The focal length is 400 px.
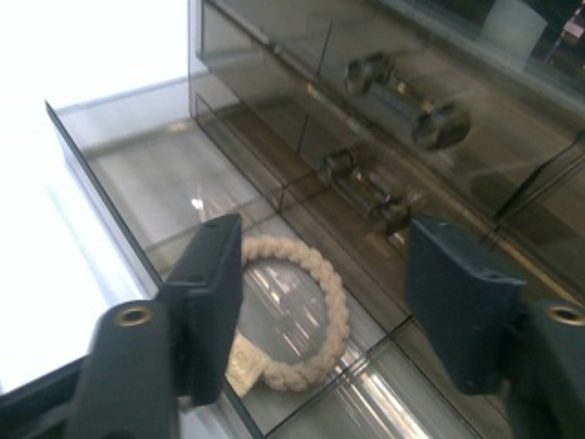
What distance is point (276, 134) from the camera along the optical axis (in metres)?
0.161

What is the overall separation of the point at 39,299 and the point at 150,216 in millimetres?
52

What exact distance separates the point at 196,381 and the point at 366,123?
0.088 metres

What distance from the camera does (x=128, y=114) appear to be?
178 mm

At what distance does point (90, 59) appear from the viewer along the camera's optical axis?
23.7 centimetres

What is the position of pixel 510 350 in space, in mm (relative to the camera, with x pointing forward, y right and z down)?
(71, 39, 23)

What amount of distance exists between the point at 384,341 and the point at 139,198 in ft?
0.387

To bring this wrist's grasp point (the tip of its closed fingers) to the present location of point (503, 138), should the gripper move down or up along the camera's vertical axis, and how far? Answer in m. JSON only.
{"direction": "up", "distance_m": 0.025}

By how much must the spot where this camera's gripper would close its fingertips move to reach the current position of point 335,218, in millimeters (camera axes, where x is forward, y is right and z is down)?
(35, 10, -7)

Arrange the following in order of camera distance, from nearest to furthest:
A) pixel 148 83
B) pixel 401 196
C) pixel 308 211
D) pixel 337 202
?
1. pixel 401 196
2. pixel 337 202
3. pixel 308 211
4. pixel 148 83

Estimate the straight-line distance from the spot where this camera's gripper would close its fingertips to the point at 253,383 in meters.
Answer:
0.050

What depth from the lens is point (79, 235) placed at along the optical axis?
15.7 centimetres

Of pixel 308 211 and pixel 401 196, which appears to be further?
pixel 308 211

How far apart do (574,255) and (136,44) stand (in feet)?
0.872

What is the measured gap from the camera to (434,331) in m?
0.087

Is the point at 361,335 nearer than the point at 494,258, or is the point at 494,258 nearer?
the point at 494,258

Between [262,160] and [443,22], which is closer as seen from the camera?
[443,22]

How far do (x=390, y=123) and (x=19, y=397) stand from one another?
0.102 metres

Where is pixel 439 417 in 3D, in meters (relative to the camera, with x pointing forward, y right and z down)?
(0.134, 0.049, 0.066)

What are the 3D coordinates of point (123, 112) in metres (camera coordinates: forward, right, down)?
(0.175, -0.076, -0.048)

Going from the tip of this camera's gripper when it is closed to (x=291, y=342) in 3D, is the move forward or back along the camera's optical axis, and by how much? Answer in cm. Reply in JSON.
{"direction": "forward", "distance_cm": 2.9}

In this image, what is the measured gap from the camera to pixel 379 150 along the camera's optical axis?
122 mm

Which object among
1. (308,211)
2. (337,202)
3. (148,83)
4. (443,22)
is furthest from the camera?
(148,83)

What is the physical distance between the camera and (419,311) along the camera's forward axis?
0.094 meters

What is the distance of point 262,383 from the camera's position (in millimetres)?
133

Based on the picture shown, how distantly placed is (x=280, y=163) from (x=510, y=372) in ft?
0.382

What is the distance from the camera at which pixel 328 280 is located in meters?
0.157
